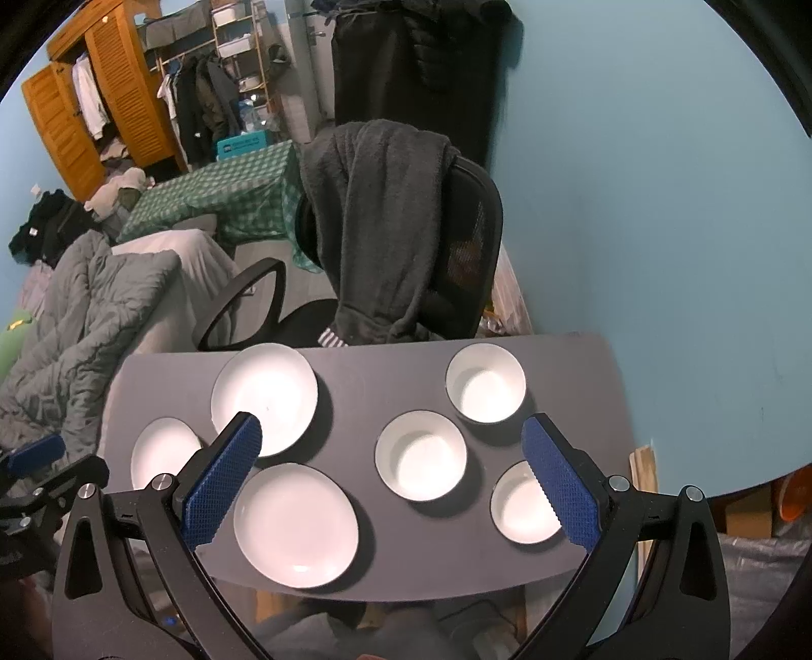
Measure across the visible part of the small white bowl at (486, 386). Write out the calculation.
Actual size ≈ 10.9 cm
Opposite edges: (485, 342), (485, 423)
Apparent size = 423 - 342 = 81 px
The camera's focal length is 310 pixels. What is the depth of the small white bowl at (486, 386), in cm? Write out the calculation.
Depth = focal length × actual size / apparent size = 310 × 10.9 / 81 = 41.7 cm
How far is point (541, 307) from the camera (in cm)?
71.2
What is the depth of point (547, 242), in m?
0.634
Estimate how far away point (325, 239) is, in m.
0.597
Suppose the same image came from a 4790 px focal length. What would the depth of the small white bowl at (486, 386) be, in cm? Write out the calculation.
Depth = focal length × actual size / apparent size = 4790 × 10.9 / 81 = 644.6 cm
